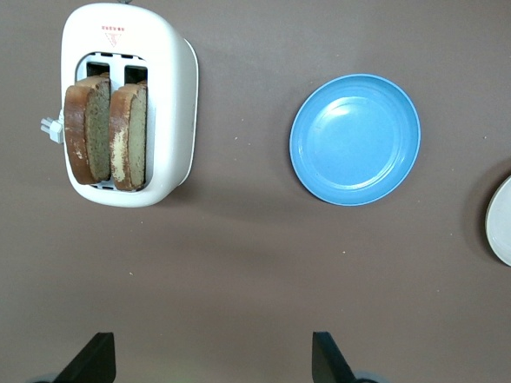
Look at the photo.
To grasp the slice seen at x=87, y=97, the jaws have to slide left.
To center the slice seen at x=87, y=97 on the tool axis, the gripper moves 12.8 cm left and 15.5 cm up.
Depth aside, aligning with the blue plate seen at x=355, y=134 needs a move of 19.6 cm right and 15.2 cm up.
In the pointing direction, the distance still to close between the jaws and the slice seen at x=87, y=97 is 16.0 cm.
